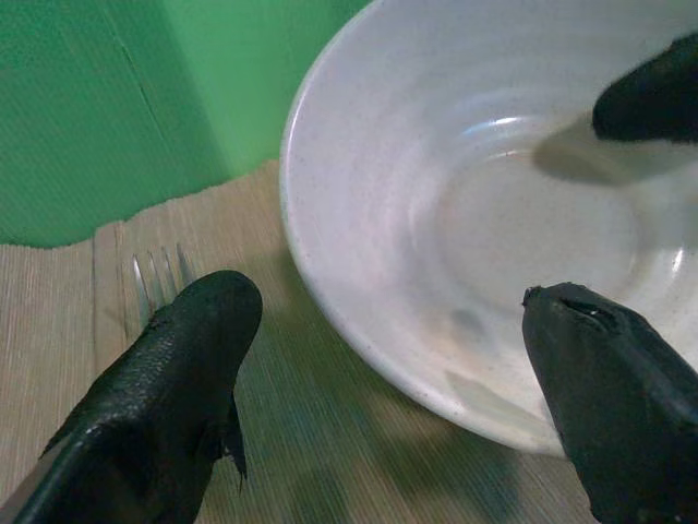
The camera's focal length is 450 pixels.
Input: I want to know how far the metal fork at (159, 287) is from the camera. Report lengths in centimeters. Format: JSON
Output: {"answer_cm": 19.6}
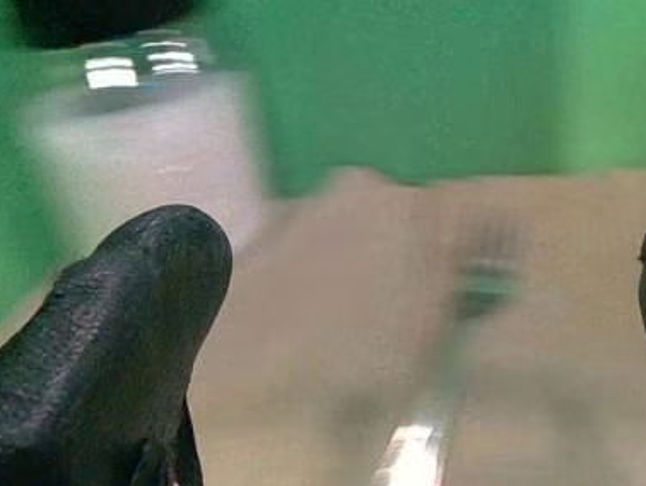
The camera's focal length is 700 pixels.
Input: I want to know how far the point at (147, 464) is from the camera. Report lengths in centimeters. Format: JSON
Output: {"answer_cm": 7.8}
